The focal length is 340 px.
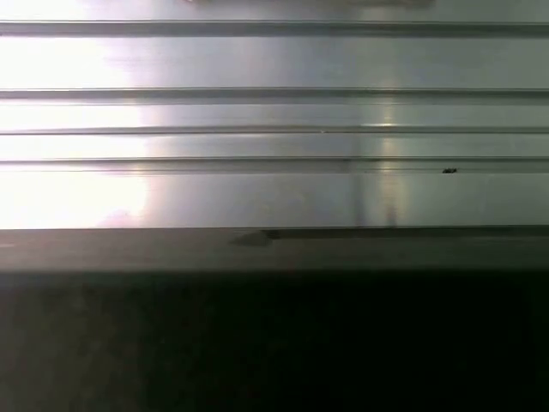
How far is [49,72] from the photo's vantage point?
0.190 m

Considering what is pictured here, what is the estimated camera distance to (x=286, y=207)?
208mm

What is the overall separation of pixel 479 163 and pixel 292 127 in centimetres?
11.9

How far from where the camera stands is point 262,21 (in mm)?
192

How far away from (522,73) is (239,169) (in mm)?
173

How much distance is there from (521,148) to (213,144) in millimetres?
185

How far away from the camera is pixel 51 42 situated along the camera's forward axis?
0.190m

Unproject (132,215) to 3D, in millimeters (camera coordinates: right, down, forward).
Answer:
(-85, 3, 206)

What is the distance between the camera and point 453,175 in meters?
0.209

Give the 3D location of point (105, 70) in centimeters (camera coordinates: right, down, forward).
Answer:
(-9.4, -7.8, 19.1)

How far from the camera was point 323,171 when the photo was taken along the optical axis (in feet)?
0.680

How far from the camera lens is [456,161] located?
0.682 ft

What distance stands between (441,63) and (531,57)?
0.053 m

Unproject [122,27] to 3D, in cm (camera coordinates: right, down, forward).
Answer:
(-8.5, -10.3, 19.1)

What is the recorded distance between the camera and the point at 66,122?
7.56 inches

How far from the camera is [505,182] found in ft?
0.691

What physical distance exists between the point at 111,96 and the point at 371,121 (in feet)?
0.486

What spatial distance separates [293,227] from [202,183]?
61 millimetres
